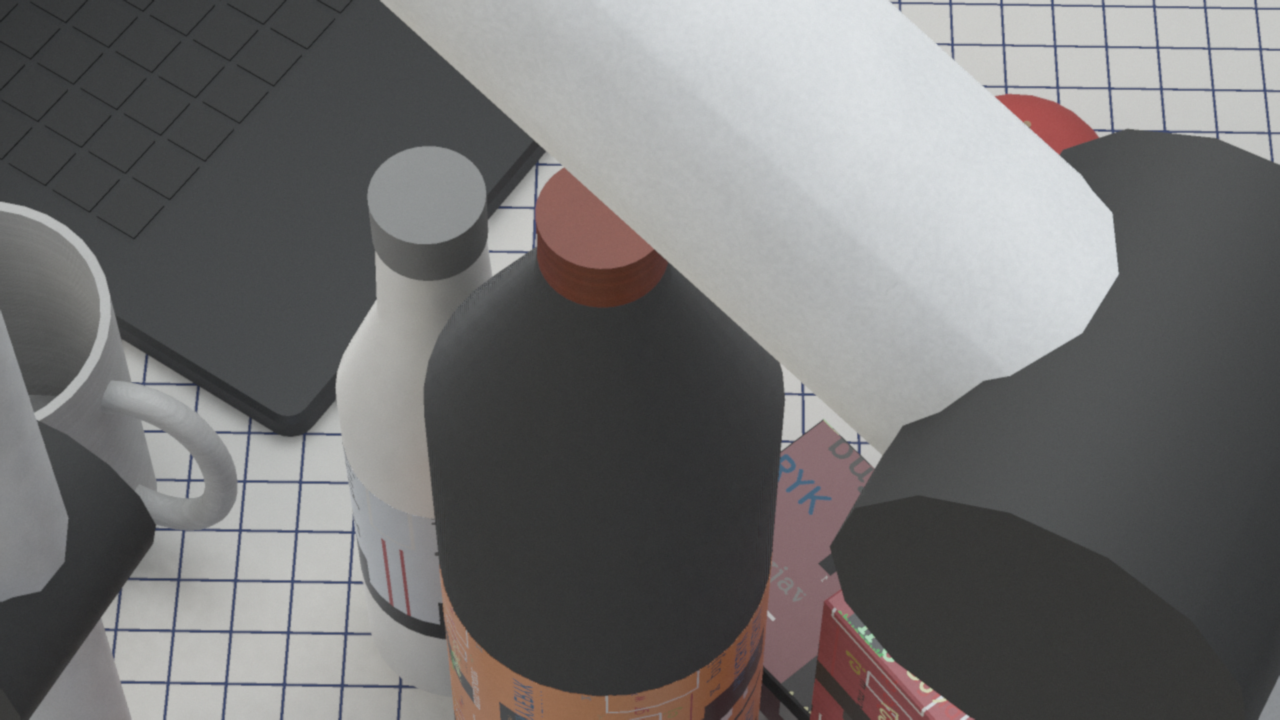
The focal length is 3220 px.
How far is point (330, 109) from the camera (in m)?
1.098
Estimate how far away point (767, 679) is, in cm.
97.1
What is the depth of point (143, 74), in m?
1.105
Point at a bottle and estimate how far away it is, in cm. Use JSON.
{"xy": [601, 483], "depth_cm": 74.9}
